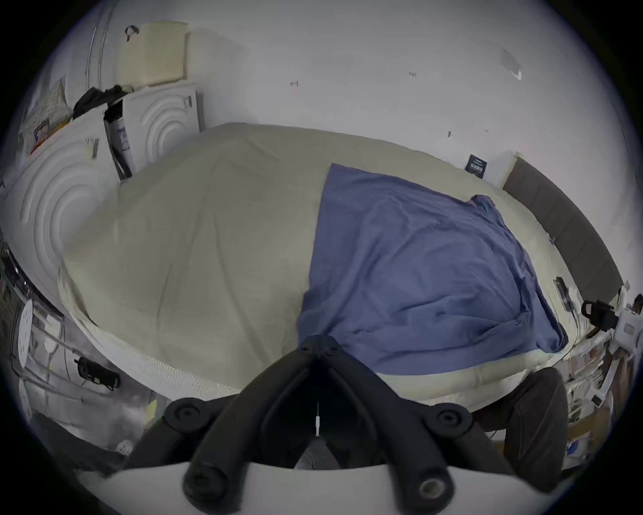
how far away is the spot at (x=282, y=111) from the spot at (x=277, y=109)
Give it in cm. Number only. 3.9
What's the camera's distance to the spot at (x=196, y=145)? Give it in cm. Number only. 59.3
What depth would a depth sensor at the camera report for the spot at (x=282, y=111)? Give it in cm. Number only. 89.4
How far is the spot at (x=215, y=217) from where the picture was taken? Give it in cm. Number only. 30.0
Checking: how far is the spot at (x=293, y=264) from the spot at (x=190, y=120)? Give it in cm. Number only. 119.3
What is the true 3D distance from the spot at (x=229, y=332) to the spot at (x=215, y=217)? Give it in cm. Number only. 21.2
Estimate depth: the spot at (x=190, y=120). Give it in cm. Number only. 73.9
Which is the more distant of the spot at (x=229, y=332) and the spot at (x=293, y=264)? spot at (x=293, y=264)
